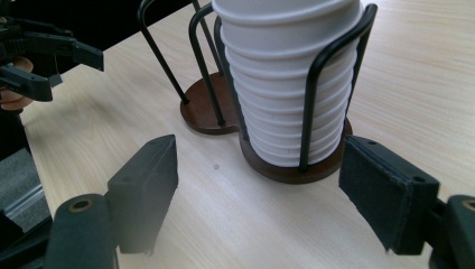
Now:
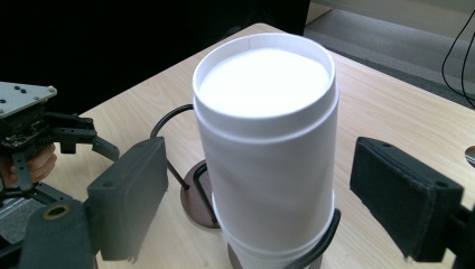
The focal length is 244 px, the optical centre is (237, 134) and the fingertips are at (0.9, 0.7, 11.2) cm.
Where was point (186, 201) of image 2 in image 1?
[187, 112]
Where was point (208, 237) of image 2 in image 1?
[216, 143]
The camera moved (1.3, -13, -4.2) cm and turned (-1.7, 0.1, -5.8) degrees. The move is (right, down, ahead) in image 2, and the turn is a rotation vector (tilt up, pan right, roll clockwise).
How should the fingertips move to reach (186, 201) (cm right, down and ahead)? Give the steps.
In image 1: (187, 112)
Lens distortion: small
With the camera's turn undone = (187, 112) rotated by (1.7, -0.1, 5.8) degrees = (189, 100)
Shift in y = 100 − 201 = -101 px
Pixels from centre = 100 − 134 = -34 px
Depth = (focal length × move down − pixels from centre × move ahead) / shift = (244 × (-13) − (-34) × (-4.2)) / (-101) = (-3172 − 142.8) / (-101) = -3314.8 / (-101) = 32.8 cm
Right of the camera = (x − centre x) × depth / focal length = (186 − 237) × 32.8 / 244 = -6.9 cm
Down from the camera = (y − centre y) × depth / focal length = (201 − 134) × 32.8 / 244 = 9.0 cm
From the fingertips = (right, down, depth) − fingertips = (-6.9, 9.0, 32.8) − (0.9, 0.7, 11.2) = (-7.8, 8.3, 21.6) cm
Between the fingers? no
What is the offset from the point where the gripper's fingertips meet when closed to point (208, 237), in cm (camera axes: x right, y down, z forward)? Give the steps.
In image 1: (216, 143)
Lens distortion: small
With the camera's turn undone = (216, 143) rotated by (1.7, -0.1, 5.8) degrees = (215, 134)
Shift in y = 134 − 237 = -103 px
Pixels from centre = 134 − 134 = 0 px
Depth = (focal length × move down − pixels from centre × move ahead) / shift = (244 × (-13) − 0 × (-4.2)) / (-103) = (-3172 − 0) / (-103) = -3172 / (-103) = 30.8 cm
Right of the camera = (x − centre x) × depth / focal length = (208 − 237) × 30.8 / 244 = -3.7 cm
Down from the camera = (y − centre y) × depth / focal length = (237 − 134) × 30.8 / 244 = 13.0 cm
From the fingertips = (right, down, depth) − fingertips = (-3.7, 13.0, 30.8) − (0.9, 0.7, 11.2) = (-4.6, 12.3, 19.6) cm
Between the fingers? no
